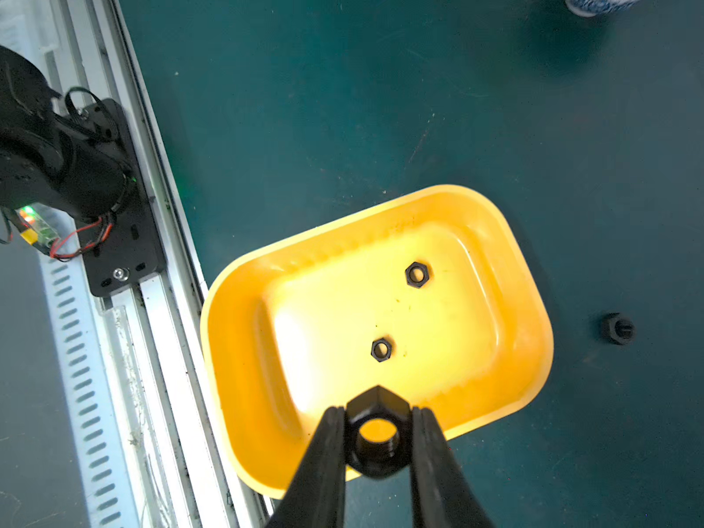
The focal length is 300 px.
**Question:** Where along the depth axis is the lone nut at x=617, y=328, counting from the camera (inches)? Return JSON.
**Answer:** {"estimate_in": 10.5}

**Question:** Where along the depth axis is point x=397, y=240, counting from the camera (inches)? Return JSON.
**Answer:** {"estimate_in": 11.7}

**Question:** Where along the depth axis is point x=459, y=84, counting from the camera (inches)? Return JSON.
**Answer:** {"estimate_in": 13.2}

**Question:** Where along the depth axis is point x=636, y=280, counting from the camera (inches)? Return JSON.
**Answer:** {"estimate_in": 11.0}

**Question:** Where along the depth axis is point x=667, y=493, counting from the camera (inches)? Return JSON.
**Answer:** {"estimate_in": 9.6}

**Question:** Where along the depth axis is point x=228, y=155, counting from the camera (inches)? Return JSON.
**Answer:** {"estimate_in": 13.3}

